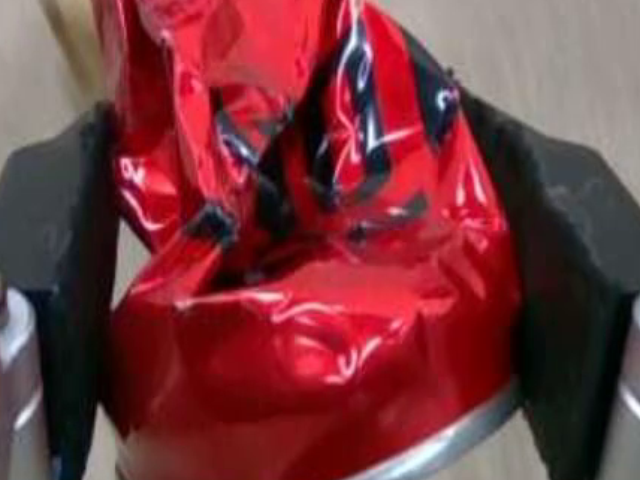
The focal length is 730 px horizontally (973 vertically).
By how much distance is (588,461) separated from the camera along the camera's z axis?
0.329 ft

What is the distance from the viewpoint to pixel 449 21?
554mm

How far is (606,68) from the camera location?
1.802ft

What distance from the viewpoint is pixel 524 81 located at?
0.525m

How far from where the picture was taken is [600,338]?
94 millimetres
